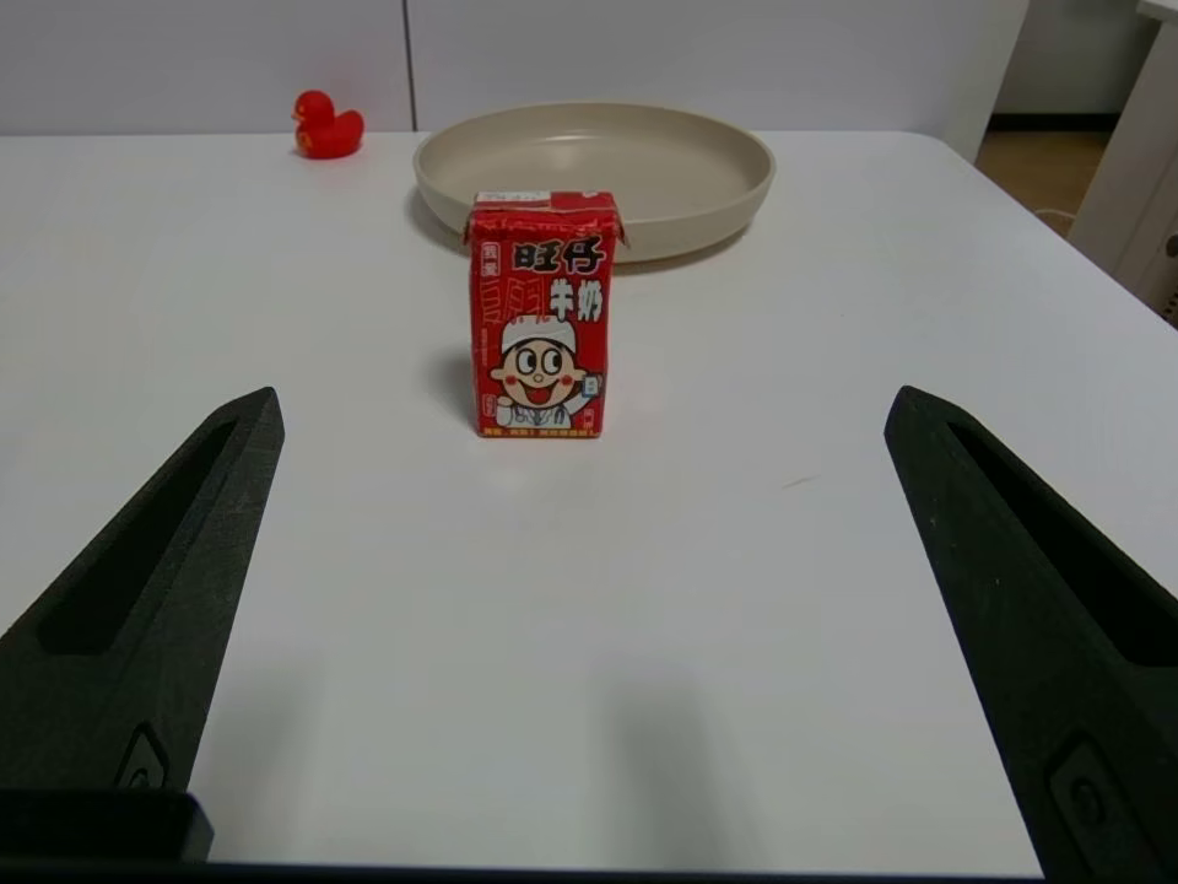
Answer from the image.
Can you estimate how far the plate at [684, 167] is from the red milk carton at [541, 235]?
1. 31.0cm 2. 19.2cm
1

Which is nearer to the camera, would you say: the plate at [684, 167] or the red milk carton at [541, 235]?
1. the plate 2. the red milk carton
2

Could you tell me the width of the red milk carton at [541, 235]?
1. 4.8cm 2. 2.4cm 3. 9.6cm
1

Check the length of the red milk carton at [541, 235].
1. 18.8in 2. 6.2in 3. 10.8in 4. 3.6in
4

